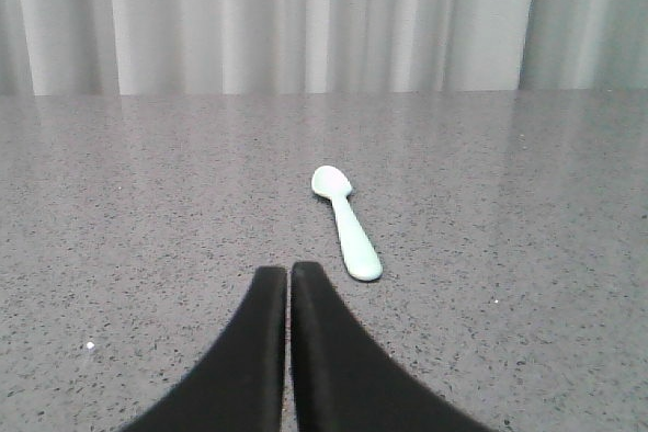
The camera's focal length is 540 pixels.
Report fingertip-to-spoon near <330, 183> range. Reply in plain English.
It's 33.2 cm.
